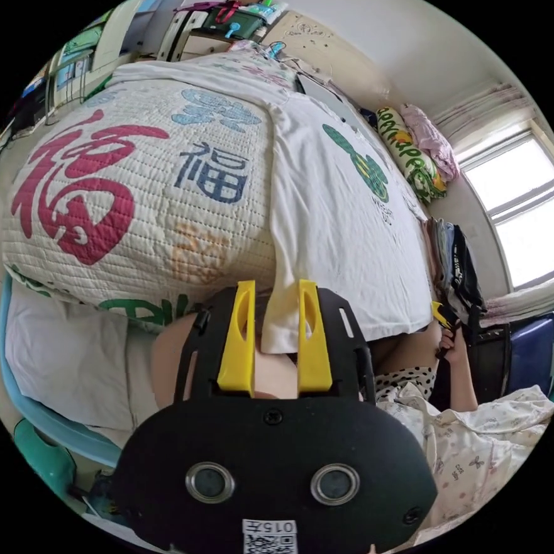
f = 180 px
Has the spot at pixel (377, 287) got more than 150 millimetres of space between it and the camera?
yes

The spot at pixel (265, 268) vs the spot at pixel (253, 426): is the first one farther from the camera?
yes

What's the distance to the spot at pixel (396, 294) from the camera position (mm)? Roughly is fine. Say it as you would aloud.
three hundred forty millimetres

Depth of the spot at pixel (223, 124) from the viewer (mm)? Roughly is fine. Say it as you would aloud.
two hundred thirty-seven millimetres

Estimate the distance that separates the spot at pixel (223, 124) and the spot at pixel (262, 188). In mm, please. Roughly is fine. Say it as you would aloud.
one hundred sixty-seven millimetres

I need to know which of the spot at pixel (262, 188) and the spot at pixel (425, 210) is farther from the camera.
the spot at pixel (425, 210)

I'd like to know the distance between the spot at pixel (377, 287) and the spot at pixel (265, 268). In mm, please. Roughly is fine. Say it as you would aloud.
two hundred nineteen millimetres

Tell me the distance between the spot at pixel (253, 426) and the spot at pixel (396, 294). In mm, please. Roughly is fine. Say it as you would aloud.
four hundred four millimetres

